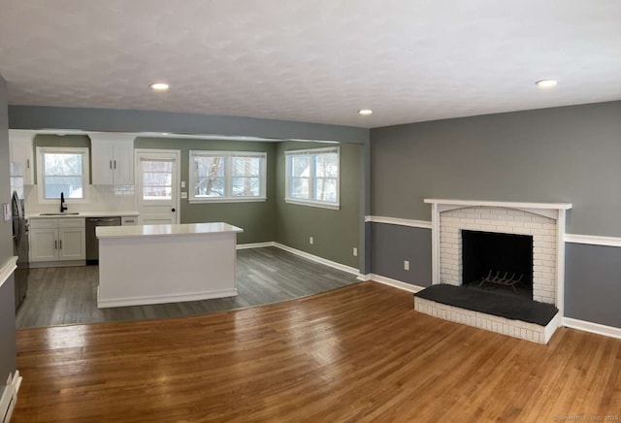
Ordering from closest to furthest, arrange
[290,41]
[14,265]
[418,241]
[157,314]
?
[290,41] < [14,265] < [157,314] < [418,241]

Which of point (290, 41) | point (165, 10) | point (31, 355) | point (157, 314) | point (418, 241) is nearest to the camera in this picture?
point (165, 10)

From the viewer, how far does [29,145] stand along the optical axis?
6.65m

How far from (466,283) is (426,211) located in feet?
3.29

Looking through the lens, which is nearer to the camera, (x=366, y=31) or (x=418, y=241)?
(x=366, y=31)

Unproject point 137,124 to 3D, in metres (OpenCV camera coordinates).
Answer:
(-1.78, -0.89, 4.26)

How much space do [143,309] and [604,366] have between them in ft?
14.7

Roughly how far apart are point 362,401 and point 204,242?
2.93 m

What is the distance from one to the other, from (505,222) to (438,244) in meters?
0.84

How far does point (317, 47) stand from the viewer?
221 centimetres

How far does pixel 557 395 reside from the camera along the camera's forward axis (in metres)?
2.91

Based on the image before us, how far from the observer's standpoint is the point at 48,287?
5512 mm

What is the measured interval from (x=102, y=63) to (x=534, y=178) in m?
4.02

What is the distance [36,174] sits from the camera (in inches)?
271

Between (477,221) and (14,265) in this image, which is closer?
(14,265)

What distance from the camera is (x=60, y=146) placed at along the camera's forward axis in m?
6.96

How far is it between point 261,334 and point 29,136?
5.33 meters

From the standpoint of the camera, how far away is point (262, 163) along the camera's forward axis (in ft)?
28.2

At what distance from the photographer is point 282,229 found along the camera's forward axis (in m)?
8.48

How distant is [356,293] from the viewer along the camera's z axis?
5395mm

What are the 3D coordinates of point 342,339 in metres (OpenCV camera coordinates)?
(0.30, 1.20, 3.89)

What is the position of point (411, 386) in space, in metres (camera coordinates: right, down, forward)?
(0.74, 1.27, 3.02)

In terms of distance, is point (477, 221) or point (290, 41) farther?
point (477, 221)
